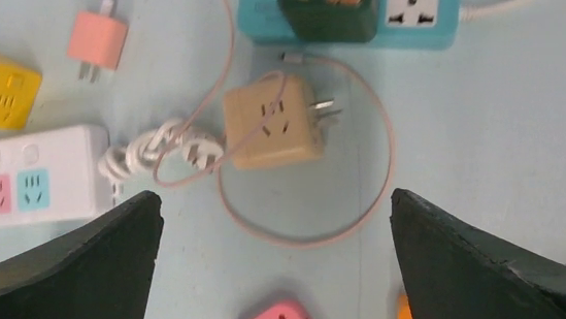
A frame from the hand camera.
If a scanner read this picture from top to bottom, which of the teal strip at (439, 2) or the beige charger at (273, 132) would get scanned last?
A. the teal strip B. the beige charger
B. the beige charger
If the beige charger at (273, 132) were knocked directly away from the teal strip at (439, 2), would it slide toward the left or right edge of the picture?
A. right B. left
B. left
If the image were rotated 90 degrees counterclockwise, would the beige charger at (273, 132) be below or above the teal strip at (439, 2)?
A. below B. above
A. below
